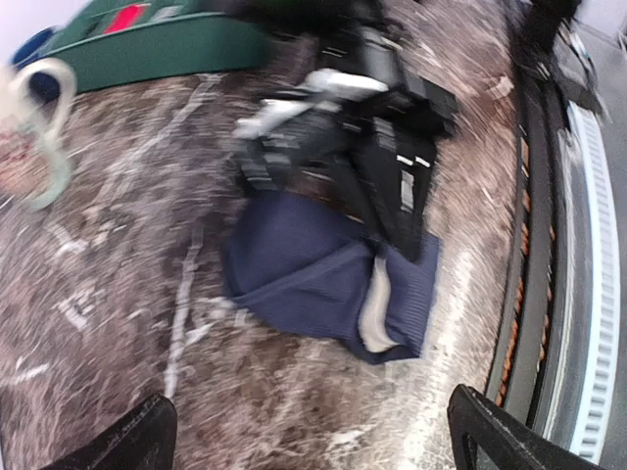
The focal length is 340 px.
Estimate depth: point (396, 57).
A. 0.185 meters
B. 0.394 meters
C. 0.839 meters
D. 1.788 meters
A
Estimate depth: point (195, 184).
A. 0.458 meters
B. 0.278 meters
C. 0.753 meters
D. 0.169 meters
B
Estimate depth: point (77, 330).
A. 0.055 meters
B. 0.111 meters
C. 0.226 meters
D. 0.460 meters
C
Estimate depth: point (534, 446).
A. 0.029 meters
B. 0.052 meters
B
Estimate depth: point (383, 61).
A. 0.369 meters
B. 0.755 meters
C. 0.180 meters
C
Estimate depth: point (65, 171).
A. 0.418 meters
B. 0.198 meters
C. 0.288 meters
C
